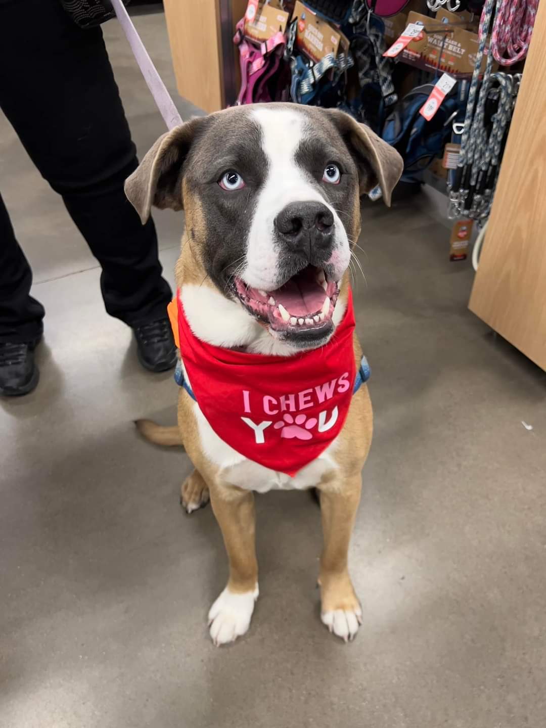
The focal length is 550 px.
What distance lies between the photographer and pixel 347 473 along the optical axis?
118 centimetres

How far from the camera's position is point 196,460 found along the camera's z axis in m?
1.21

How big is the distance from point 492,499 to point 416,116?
1.61 metres

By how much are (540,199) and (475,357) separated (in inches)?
24.7

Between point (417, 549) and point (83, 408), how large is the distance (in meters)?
1.24

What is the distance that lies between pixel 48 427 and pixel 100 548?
0.56 meters

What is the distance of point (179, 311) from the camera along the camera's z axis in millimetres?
1186

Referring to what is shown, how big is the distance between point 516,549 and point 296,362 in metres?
0.92

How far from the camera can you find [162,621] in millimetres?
1400

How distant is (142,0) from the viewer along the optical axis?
624 cm

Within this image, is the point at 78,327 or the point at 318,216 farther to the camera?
the point at 78,327

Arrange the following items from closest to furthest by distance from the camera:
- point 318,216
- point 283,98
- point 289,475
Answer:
1. point 318,216
2. point 289,475
3. point 283,98

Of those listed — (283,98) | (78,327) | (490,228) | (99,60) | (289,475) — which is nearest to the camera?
(289,475)

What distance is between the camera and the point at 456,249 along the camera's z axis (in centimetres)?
251

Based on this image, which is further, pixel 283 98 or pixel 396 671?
pixel 283 98

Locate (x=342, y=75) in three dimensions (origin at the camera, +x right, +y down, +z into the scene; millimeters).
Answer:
(334, -1390, 2625)

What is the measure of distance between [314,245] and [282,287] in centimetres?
13

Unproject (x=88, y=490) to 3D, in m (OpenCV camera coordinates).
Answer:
(-0.58, 0.40, 1.72)

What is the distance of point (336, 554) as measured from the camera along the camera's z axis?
51.3 inches

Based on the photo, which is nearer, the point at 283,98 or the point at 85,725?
the point at 85,725

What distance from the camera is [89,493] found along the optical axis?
67.2 inches

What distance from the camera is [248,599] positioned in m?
1.37

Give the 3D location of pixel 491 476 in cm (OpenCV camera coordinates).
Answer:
(68, 35, 169)
